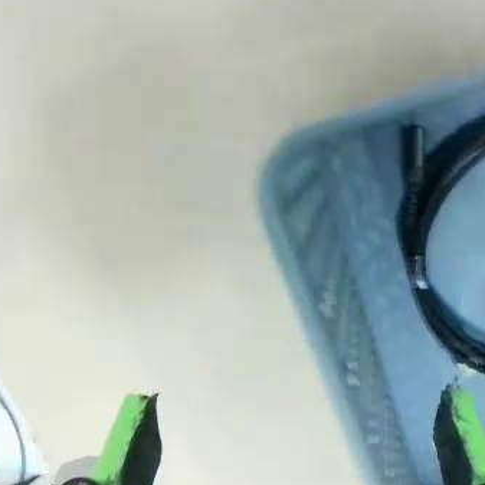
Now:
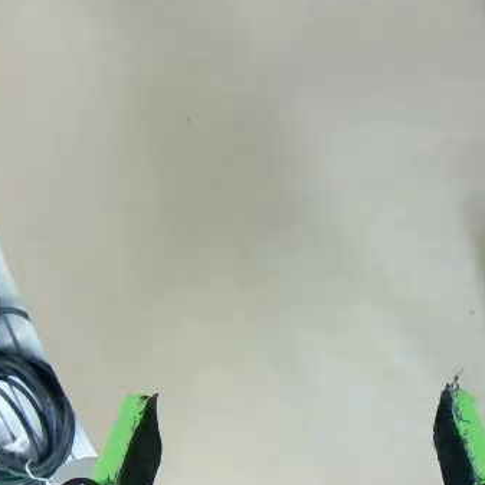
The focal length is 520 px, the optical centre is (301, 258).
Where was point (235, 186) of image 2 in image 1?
[40, 68]
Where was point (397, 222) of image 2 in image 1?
[187, 95]
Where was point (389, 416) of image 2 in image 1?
[193, 303]
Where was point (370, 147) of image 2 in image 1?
[159, 19]
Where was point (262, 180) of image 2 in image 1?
[62, 61]
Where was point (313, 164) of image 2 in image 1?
[104, 41]
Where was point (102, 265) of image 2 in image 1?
out of view
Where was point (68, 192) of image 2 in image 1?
out of view
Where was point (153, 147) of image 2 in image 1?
out of view
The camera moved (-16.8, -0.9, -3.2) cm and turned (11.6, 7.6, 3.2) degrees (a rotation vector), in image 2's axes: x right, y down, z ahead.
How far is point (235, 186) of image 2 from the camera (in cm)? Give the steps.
In image 1: (40, 68)
Lens distortion: too large to triangulate
Estimated depth ≈ 31.1 cm
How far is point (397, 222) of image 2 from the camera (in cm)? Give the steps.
In image 1: (187, 95)
Lens distortion: too large to triangulate
Estimated depth ≈ 32.0 cm
